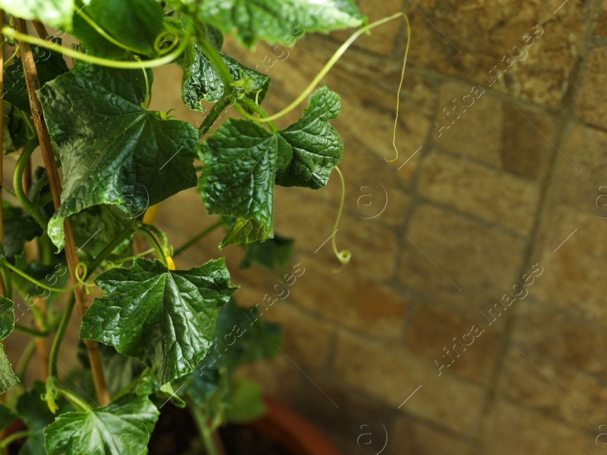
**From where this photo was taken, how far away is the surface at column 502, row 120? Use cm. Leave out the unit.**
92.6

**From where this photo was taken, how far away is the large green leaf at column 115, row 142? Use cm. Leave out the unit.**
68.2

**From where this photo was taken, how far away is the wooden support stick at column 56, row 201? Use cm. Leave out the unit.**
73.0

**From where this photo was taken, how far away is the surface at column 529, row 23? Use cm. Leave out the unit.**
86.6

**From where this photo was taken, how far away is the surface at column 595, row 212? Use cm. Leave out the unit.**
93.6

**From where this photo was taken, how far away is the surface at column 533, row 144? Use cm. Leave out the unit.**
92.6

